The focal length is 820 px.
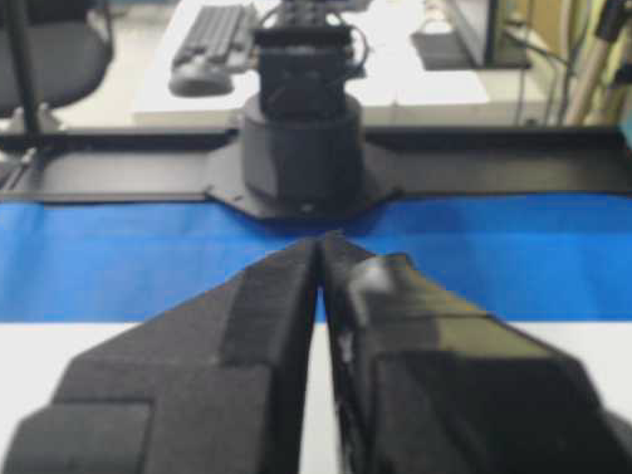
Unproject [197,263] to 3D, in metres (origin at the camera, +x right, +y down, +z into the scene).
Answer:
(-0.105, 0.023, 0.723)

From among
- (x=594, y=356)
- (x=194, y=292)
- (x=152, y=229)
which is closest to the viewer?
(x=594, y=356)

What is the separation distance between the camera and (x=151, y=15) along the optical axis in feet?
14.304

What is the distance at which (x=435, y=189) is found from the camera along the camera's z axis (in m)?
0.851

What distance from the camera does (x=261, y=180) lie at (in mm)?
788

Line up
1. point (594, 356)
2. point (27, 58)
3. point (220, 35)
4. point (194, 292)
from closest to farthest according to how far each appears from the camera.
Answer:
point (594, 356) < point (194, 292) < point (27, 58) < point (220, 35)

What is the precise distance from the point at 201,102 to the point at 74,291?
795 millimetres

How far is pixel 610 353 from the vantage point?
488 millimetres

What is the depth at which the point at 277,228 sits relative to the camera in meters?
0.775

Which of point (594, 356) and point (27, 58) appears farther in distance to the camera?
point (27, 58)

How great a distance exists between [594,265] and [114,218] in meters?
0.448

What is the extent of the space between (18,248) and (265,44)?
11.42 inches

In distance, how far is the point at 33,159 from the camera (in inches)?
35.19

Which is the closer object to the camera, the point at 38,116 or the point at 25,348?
the point at 25,348

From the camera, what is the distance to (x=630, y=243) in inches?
30.05

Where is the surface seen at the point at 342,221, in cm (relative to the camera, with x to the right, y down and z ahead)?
(2.5, -1.4, 77.9)

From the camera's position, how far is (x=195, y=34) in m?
1.643

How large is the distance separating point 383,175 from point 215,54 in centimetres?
79.0

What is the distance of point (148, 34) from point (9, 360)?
3.824m

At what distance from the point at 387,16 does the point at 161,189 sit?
1.165 m

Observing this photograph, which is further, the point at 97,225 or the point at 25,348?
the point at 97,225

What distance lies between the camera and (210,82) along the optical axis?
144.0 cm

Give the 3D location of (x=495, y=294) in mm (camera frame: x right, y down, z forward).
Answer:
(150, 48, 687)
